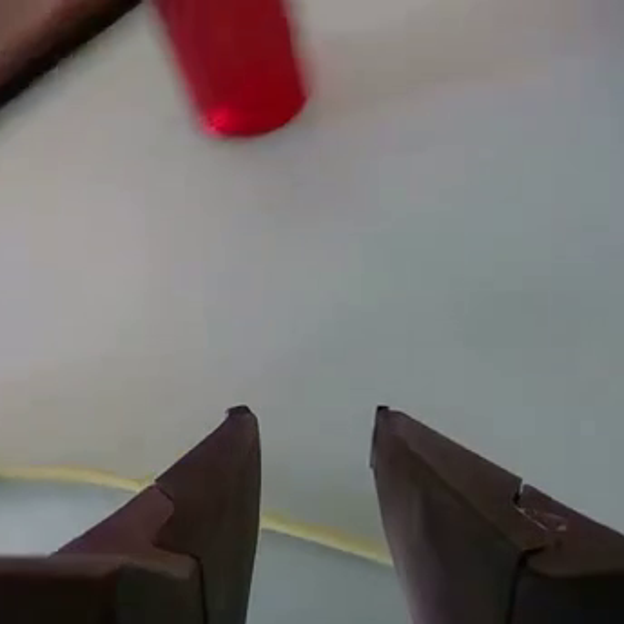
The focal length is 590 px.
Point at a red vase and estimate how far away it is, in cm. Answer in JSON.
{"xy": [231, 35], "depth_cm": 20.4}
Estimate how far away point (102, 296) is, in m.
0.217
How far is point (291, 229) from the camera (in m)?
0.214
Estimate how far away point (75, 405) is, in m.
0.198
